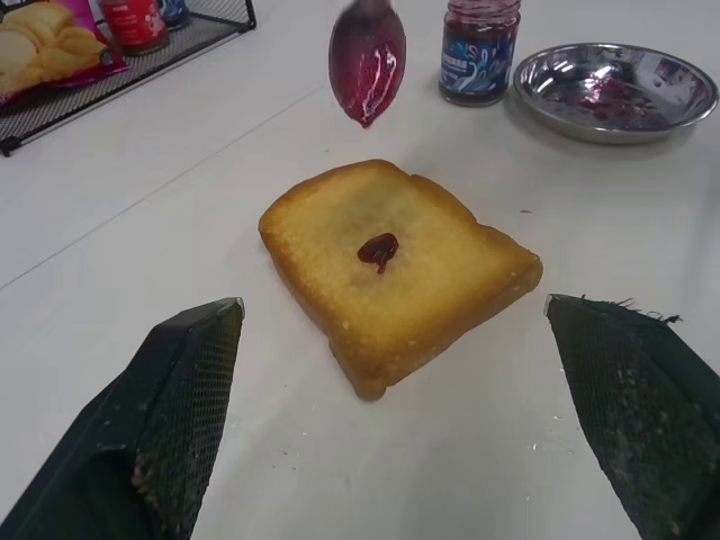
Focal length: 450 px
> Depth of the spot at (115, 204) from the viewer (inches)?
12.4 in.
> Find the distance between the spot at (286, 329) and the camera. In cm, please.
23.4 cm.
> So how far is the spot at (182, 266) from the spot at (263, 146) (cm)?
12.8 cm.
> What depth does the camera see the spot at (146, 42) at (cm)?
47.9 cm.
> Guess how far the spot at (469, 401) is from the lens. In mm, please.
200 mm.
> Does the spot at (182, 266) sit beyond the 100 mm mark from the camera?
Yes.
